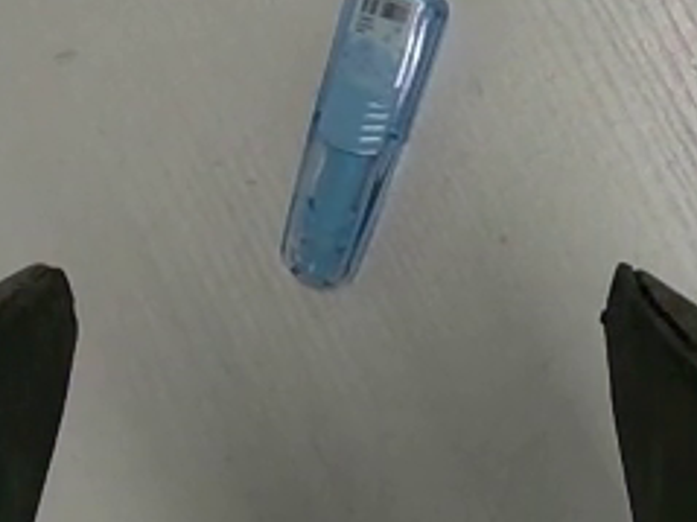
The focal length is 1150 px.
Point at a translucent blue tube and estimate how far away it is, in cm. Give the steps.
Position in the image: (395, 16)
Opposite edges: (314, 116), (403, 143)
Span in pixels = √((403 - 314)² + (143 - 116)²) = 93 px
Real span ≈ 2.5 cm
Depth = focal length × real span / span in pixels = 1150 × 2.5 / 93 = 30.9 cm
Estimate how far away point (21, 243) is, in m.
0.335
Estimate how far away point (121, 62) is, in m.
0.331
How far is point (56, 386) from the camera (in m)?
0.147
